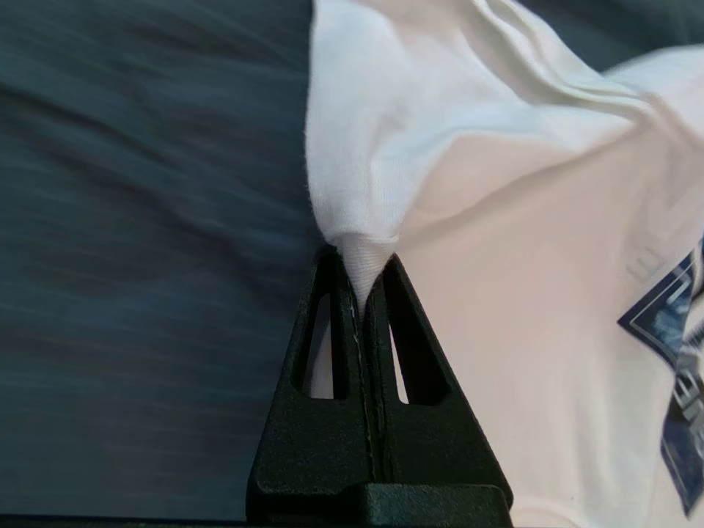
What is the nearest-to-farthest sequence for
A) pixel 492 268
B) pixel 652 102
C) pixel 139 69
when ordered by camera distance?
pixel 139 69, pixel 492 268, pixel 652 102

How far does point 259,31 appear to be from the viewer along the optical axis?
0.171 metres

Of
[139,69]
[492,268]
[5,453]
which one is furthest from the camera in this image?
[492,268]

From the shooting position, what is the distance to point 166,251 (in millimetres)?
150

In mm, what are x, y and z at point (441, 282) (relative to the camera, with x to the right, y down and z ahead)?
(33, 7, 181)

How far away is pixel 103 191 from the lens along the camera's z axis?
144 millimetres

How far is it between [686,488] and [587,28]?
249 mm

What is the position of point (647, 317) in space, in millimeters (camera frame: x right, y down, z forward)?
(140, 25, 239)

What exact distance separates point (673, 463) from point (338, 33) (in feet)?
0.871

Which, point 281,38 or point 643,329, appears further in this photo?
point 643,329

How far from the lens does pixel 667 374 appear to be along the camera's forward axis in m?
0.243

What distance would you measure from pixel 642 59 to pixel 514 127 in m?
0.161

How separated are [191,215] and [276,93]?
5.6 centimetres

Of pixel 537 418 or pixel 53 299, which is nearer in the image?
pixel 53 299

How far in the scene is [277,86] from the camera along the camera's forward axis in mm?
173

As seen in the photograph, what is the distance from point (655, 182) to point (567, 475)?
143mm

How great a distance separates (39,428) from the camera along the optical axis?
133 mm

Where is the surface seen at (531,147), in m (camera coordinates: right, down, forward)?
(0.066, -0.043, 0.183)

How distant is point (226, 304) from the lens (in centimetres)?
15.7

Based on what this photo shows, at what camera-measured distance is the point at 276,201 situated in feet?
0.552

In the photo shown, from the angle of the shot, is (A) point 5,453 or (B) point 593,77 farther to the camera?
(B) point 593,77

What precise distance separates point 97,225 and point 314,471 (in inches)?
4.39

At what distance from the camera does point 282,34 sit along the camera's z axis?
0.570 feet
